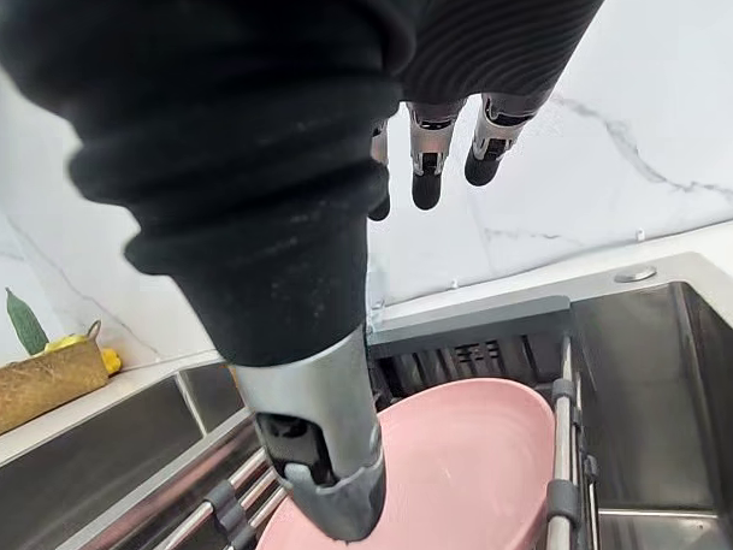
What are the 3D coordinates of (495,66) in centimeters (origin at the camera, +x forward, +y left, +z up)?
(7.6, -2.6, 4.3)

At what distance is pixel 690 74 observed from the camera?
0.341 meters

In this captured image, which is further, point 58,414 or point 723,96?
point 58,414

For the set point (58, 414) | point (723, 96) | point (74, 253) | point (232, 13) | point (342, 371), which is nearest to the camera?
point (232, 13)

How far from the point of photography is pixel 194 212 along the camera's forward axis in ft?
0.153

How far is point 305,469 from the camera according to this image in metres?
0.062

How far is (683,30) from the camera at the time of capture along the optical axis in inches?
13.23

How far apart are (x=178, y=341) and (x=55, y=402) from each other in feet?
0.809

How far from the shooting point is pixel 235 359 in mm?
60

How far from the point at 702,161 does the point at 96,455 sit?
0.806 metres

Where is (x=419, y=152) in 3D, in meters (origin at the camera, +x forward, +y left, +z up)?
(0.181, -0.026, 0.060)

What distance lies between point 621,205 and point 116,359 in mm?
978

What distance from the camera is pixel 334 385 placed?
0.202 ft

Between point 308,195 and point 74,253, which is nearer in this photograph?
point 308,195

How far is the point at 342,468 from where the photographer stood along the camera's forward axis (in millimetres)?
64

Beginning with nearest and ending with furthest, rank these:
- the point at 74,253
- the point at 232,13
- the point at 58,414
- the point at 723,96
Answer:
1. the point at 232,13
2. the point at 723,96
3. the point at 58,414
4. the point at 74,253

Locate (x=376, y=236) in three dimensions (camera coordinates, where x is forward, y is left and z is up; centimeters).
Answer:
(51.4, -1.3, 5.4)

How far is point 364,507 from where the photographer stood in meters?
0.069

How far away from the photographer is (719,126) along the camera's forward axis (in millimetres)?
339

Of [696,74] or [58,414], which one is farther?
[58,414]

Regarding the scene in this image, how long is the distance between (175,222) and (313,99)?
0.024m

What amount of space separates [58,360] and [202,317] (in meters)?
0.872

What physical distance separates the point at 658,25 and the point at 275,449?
48.1cm
